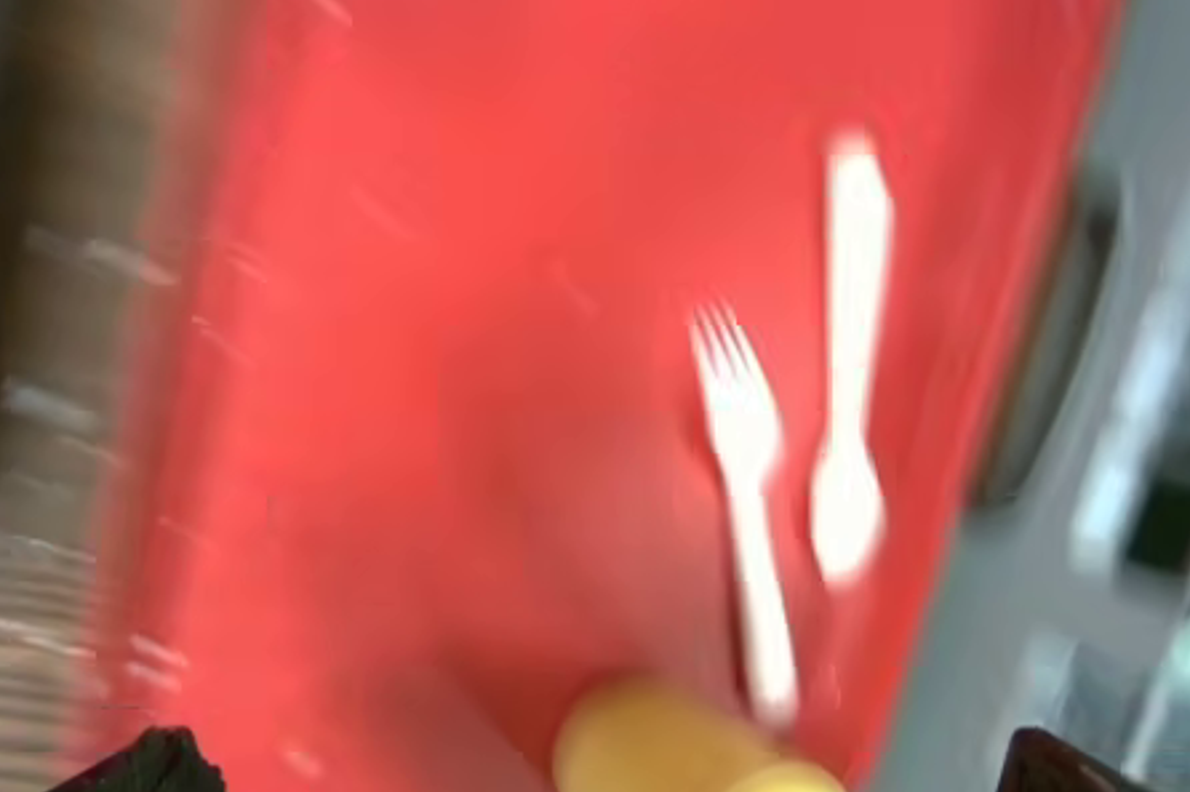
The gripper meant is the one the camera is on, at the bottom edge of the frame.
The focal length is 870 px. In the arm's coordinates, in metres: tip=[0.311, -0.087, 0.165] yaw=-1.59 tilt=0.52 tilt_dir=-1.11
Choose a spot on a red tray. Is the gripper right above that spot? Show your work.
Red tray: pixel (521, 169)
Going straight down, the gripper lands at: (328, 457)
Error right in the image ≈ 0.058 m
Error up in the image ≈ 0.081 m
Image right, in the arm's axes = (cos(yaw), sin(yaw)) = (cos(-1.59), sin(-1.59)) = (-0.019, -1.000)
Image up, in the arm's axes = (-sin(yaw), cos(yaw)) = (1.000, -0.019)
Move = error right × image right + error up × image up = 0.058 × (-0.019, -1.000) + 0.081 × (1.000, -0.019) = (0.080, -0.060) m
Goal = tip + move = (0.311, -0.087) + (0.080, -0.060) = (0.391, -0.147) m
Distance to move = √(0.080² + (-0.060)²) = 0.100 m
Lined up (within 0.02 m)? 0.100 ≥ 0.02, so no
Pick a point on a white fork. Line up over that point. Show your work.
White fork: pixel (743, 412)
Going straight down, the gripper lands at: (328, 457)
Error right in the image ≈ 0.138 m
Error up in the image ≈ 0.005 m
Image right, in the arm's axes = (cos(yaw), sin(yaw)) = (cos(-1.59), sin(-1.59)) = (-0.019, -1.000)
Image up, in the arm's axes = (-sin(yaw), cos(yaw)) = (1.000, -0.019)
Move = error right × image right + error up × image up = 0.138 × (-0.019, -1.000) + 0.005 × (1.000, -0.019) = (0.002, -0.138) m
Goal = tip + move = (0.311, -0.087) + (0.002, -0.138) = (0.313, -0.225) m
Distance to move = √(0.002² + (-0.138)²) = 0.138 m
Lined up to begin with (within 0.02 m)? 0.138 ≥ 0.02, so no
